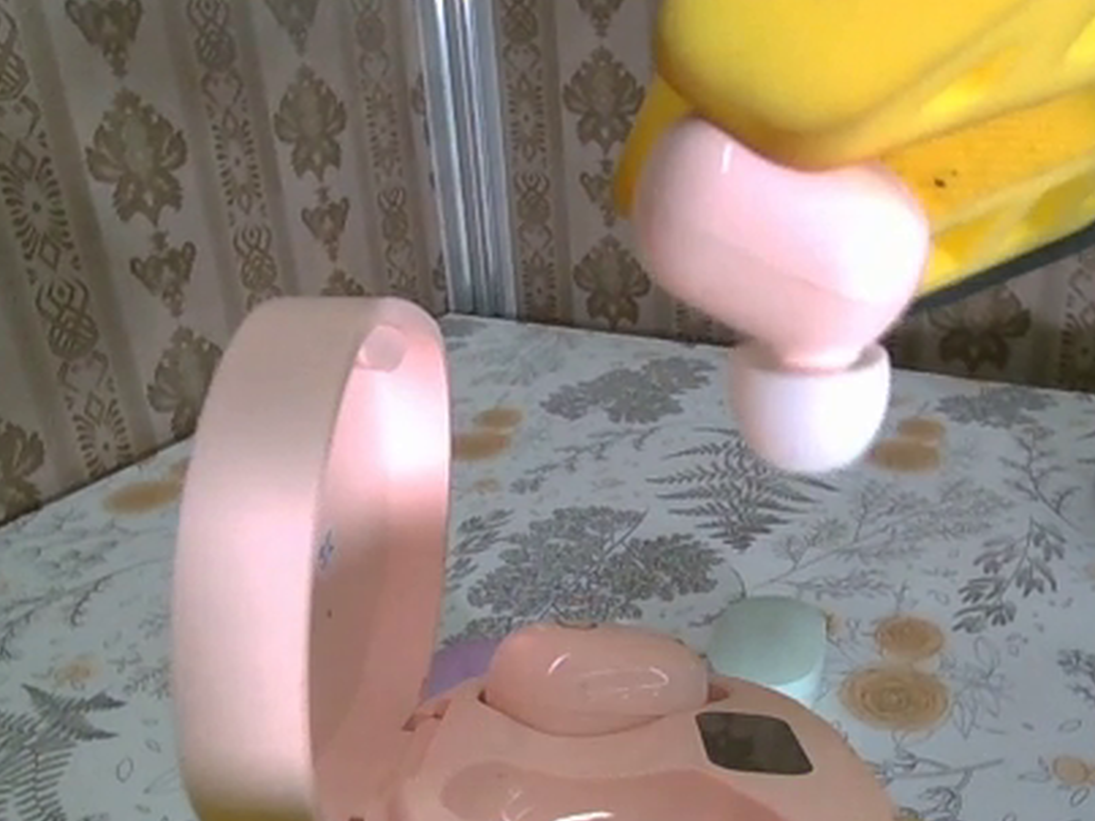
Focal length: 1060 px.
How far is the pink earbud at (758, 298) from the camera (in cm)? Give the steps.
True size ≈ 1.7 cm
Endpoints: (649, 270), (883, 331)
Apparent size = √((883 − 649)² + (331 − 270)²) = 242 px
Depth = focal length × true size / apparent size = 1060 × 1.7 / 242 = 7.4 cm
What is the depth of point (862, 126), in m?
0.065
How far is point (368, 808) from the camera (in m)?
0.074
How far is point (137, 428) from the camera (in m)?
0.625
